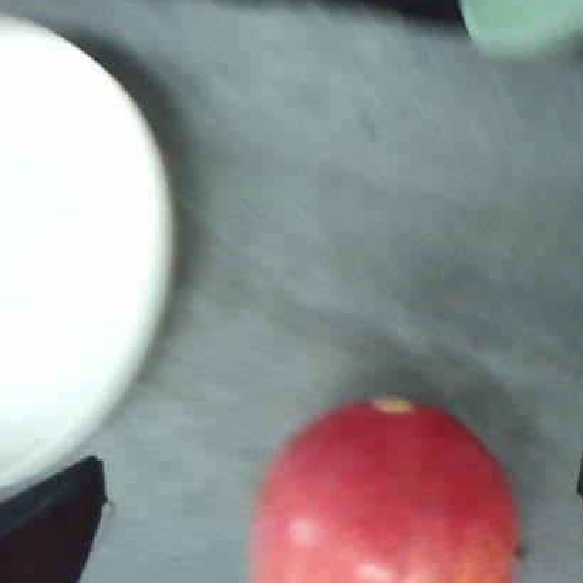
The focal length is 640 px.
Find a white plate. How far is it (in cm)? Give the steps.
Pixel: (24, 209)
Edges: (22, 20), (26, 476)
Span in the image = sqrt((26 - 22)^2 + (476 - 20)^2) = 456 px
Actual span: about 19.5 cm
Distance from the camera = focal length * actual span / span in the image = 640 * 19.5 / 456 = 27.4 cm
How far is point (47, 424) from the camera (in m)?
0.271
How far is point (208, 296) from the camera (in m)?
0.266
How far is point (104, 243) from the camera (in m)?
0.276
